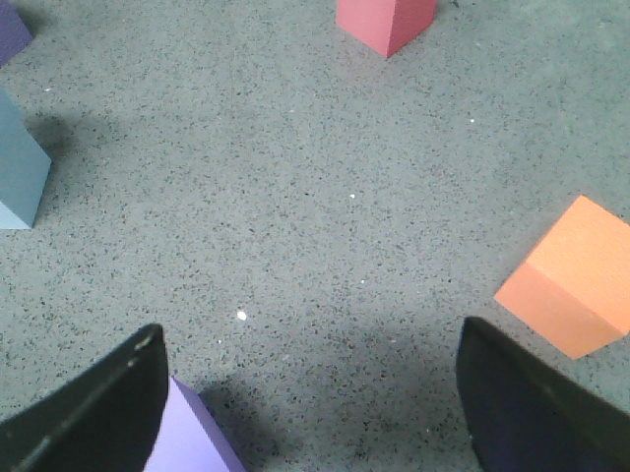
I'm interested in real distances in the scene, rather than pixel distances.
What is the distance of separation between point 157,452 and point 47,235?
194mm

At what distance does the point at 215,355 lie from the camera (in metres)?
0.308

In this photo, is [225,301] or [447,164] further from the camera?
[447,164]

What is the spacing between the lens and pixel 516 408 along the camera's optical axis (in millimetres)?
88

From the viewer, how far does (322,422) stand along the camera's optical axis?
0.949 ft

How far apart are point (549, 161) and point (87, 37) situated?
1.338ft

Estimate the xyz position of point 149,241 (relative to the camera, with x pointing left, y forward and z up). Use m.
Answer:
(0.116, 0.345, -0.012)

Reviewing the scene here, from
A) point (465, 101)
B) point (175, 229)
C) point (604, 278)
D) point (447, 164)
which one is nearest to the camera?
point (604, 278)

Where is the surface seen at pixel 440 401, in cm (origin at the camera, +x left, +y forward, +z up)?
(-7.7, 29.4, -10.7)

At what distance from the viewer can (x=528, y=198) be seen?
359 millimetres

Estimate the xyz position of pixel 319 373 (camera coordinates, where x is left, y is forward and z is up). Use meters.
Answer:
(-0.005, 0.302, -0.093)

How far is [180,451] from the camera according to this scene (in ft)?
0.748

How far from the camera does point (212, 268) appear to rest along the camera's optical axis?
1.099 feet

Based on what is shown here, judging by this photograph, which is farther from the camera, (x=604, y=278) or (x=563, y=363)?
(x=563, y=363)

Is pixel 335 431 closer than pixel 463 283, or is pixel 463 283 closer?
pixel 335 431

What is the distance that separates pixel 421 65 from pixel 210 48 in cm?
18.7

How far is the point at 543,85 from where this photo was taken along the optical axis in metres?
0.410

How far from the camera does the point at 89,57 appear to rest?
1.407 feet

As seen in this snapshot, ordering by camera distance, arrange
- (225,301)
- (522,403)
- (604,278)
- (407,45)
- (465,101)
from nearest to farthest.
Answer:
(522,403) < (604,278) < (225,301) < (465,101) < (407,45)

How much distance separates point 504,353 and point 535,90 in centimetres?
37.1

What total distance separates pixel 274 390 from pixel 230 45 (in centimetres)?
29.9

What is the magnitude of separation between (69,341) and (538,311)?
0.293 metres

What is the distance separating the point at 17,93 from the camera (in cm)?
41.0
